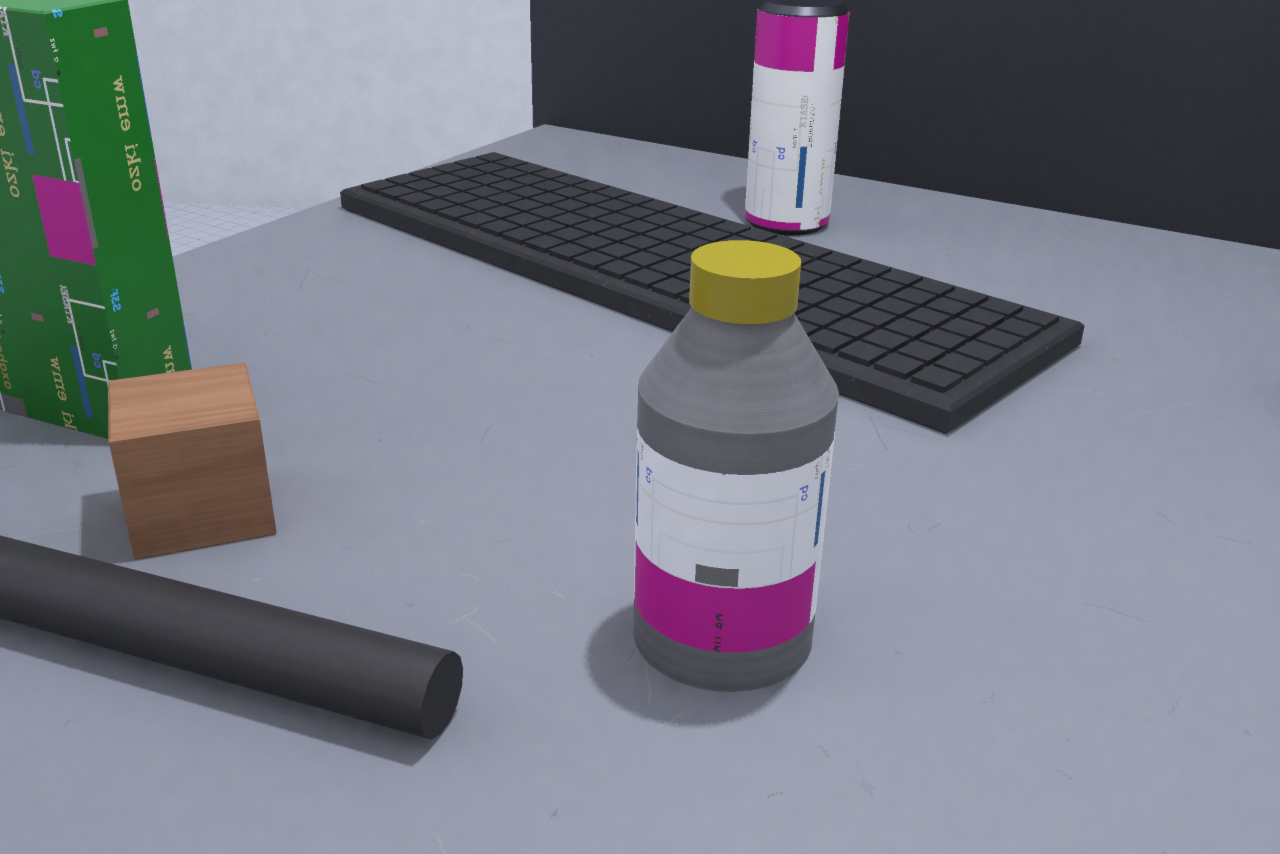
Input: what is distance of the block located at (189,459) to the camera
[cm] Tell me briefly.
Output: It's 40.7 cm away.
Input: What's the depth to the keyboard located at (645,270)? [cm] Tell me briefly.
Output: That's 63.0 cm.
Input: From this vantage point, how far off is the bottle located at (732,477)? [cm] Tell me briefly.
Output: Somewhere near 32.6 cm.
